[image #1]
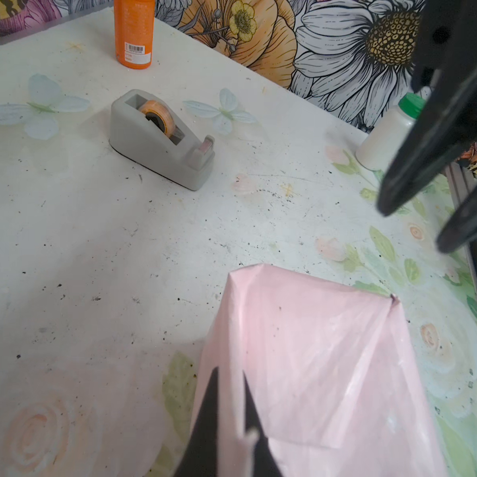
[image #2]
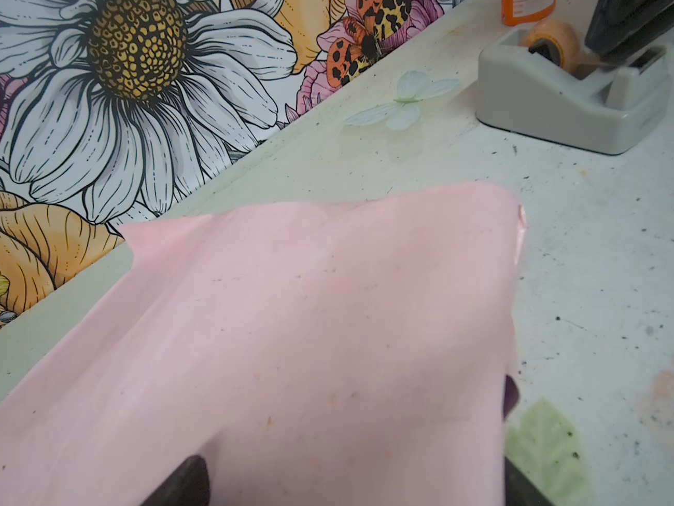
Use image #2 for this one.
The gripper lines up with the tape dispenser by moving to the right.
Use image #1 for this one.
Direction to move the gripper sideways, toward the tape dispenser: left.
